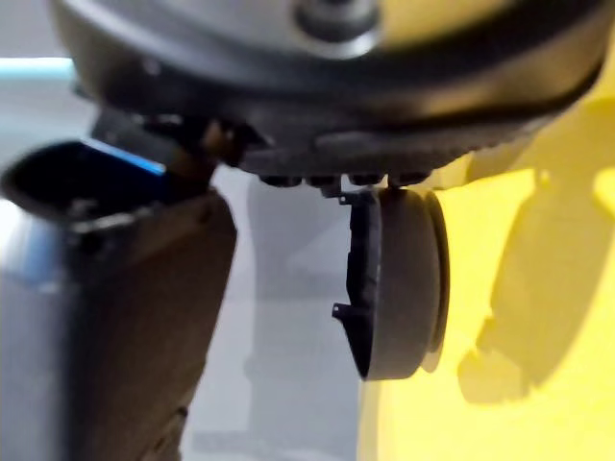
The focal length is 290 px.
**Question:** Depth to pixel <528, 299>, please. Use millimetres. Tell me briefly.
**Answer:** Approximately 99 mm.

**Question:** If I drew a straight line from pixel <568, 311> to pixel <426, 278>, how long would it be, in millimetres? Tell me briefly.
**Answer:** Just about 66 mm.

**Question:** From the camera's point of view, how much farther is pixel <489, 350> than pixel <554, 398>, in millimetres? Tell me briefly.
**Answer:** by 29 mm

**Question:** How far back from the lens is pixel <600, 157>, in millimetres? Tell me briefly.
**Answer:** Roughly 76 mm.

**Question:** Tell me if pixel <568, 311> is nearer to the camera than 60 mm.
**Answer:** No

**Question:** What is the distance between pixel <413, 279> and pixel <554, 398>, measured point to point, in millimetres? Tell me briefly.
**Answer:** It comes to 70 mm.

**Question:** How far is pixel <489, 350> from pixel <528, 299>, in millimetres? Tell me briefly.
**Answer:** Straight line: 31 mm.

